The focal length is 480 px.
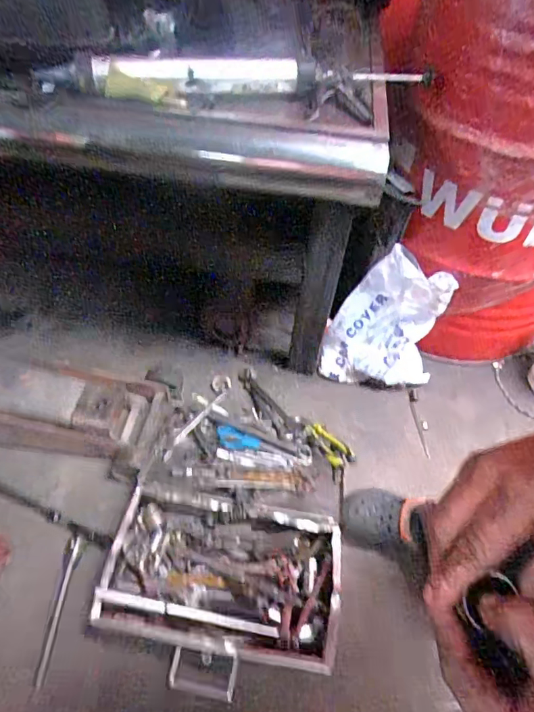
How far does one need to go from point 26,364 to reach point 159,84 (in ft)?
2.25

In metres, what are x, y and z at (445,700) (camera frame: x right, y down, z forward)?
(0.310, 0.600, 0.840)

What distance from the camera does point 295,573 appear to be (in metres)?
0.91

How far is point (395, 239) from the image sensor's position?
1148mm

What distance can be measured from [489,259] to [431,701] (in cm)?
89.0

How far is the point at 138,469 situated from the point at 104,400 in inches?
7.65

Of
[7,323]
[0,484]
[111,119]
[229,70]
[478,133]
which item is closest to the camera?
[111,119]

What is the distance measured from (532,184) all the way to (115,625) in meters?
1.13

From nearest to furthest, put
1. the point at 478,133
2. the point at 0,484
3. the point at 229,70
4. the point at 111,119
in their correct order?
the point at 111,119, the point at 229,70, the point at 478,133, the point at 0,484

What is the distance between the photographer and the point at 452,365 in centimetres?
135.1

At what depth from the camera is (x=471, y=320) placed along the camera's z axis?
1.24 m

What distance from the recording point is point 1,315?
116.5 cm

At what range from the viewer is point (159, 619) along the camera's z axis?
79.8 cm

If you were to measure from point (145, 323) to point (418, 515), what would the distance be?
76.5 centimetres

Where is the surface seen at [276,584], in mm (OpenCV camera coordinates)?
(17, 422, 891)

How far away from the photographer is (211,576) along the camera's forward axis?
901 mm

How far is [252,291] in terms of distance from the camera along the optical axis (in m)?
1.17

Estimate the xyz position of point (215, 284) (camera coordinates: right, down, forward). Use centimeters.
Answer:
(-12.0, -17.0, 113.8)

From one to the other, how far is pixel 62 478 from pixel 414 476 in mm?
805

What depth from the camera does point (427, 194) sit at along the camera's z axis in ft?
3.53

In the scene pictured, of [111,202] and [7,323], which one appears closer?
[111,202]

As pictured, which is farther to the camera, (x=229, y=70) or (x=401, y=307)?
(x=401, y=307)

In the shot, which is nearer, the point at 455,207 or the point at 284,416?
the point at 455,207
